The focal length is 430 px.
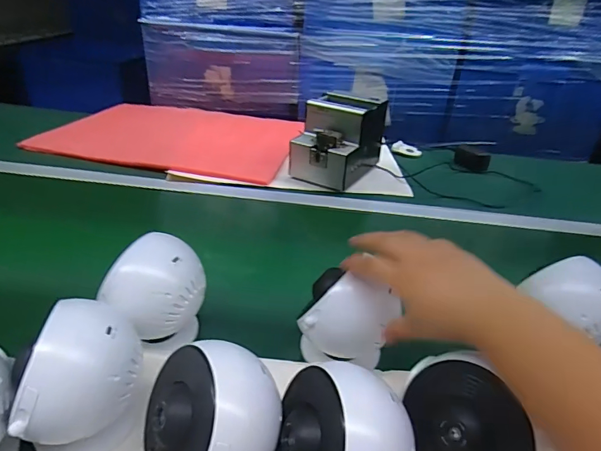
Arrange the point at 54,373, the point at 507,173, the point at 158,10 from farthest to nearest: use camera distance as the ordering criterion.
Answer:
the point at 158,10, the point at 507,173, the point at 54,373

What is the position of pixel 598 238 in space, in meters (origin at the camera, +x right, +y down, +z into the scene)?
(0.545, 0.023, 0.783)

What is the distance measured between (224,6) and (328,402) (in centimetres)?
103.4

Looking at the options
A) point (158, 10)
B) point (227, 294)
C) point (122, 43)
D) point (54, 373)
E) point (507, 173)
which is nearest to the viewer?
point (54, 373)

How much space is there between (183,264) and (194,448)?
19.1 centimetres

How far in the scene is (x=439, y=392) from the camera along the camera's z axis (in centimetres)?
32.7

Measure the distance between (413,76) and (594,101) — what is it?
1.536 feet

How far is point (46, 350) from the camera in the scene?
30.3 centimetres

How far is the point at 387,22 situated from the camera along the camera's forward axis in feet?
3.473

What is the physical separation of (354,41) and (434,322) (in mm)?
941

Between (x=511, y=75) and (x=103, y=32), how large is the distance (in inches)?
85.26

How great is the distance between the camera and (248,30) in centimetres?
108.3

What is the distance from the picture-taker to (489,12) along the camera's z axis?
1011 mm

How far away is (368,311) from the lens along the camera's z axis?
42.2 cm

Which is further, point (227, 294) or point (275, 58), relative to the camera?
point (227, 294)

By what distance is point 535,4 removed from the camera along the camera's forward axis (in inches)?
39.73

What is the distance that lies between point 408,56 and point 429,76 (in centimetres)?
7.6

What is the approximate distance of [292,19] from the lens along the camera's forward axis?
106.7cm

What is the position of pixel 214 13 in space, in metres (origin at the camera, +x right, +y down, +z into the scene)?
(-0.215, -0.529, 1.068)

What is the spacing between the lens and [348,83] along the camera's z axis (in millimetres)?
1142

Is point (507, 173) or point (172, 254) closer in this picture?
point (172, 254)

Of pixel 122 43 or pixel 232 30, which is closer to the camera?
pixel 232 30

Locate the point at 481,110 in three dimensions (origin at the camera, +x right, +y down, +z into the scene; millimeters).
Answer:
(486, -308, 1151)
